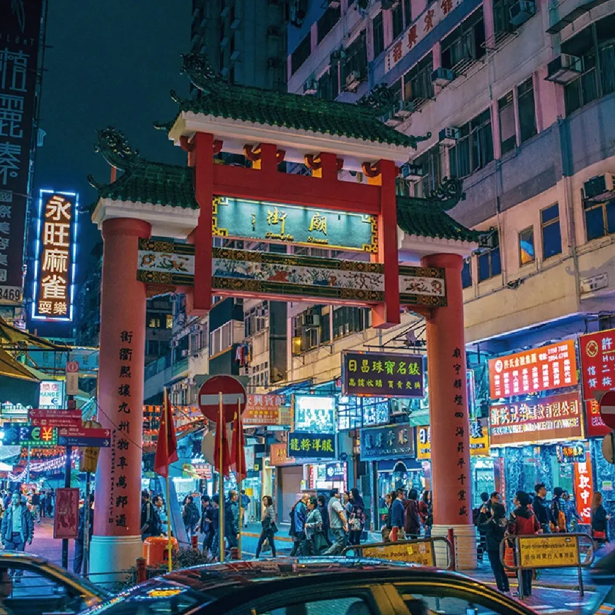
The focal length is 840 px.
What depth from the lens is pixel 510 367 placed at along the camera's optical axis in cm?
2195

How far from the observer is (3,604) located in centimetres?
784

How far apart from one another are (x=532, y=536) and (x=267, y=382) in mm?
27546

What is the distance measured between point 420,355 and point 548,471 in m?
4.49

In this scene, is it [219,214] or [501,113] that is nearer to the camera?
[219,214]

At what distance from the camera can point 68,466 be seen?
1736cm

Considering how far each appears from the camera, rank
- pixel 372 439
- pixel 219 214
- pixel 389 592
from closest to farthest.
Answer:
pixel 389 592 → pixel 219 214 → pixel 372 439

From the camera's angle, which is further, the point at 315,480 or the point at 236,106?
the point at 315,480

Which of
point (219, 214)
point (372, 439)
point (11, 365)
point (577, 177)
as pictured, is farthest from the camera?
point (372, 439)

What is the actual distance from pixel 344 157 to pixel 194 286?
4675 mm

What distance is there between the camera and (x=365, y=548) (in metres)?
11.5

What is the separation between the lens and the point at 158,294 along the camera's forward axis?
1722 centimetres

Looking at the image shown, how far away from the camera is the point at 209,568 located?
471 cm

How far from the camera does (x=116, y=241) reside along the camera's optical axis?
1635 centimetres

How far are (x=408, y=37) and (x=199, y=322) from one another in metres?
26.8

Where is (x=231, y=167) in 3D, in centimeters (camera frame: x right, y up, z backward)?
(-154, 286, -1710)

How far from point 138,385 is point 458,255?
7.80 m

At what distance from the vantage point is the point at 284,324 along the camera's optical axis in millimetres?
39813

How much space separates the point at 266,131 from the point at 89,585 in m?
11.2

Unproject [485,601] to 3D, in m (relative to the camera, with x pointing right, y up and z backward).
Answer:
(0.94, -1.55, -4.42)

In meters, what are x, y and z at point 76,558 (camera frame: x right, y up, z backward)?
(-4.66, -5.07, -16.94)

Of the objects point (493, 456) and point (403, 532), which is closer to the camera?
point (403, 532)

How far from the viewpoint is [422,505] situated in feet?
74.5
